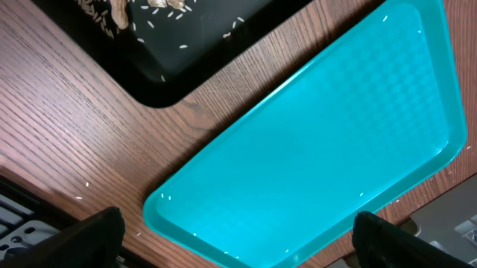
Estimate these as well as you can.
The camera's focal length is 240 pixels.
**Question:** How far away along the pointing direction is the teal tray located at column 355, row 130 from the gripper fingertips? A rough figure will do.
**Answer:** 22 cm

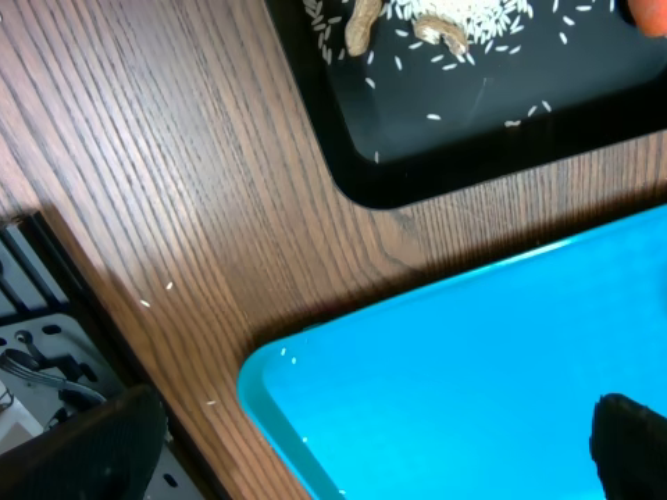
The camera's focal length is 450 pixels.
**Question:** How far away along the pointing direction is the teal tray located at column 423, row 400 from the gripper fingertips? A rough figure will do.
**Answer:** 18 cm

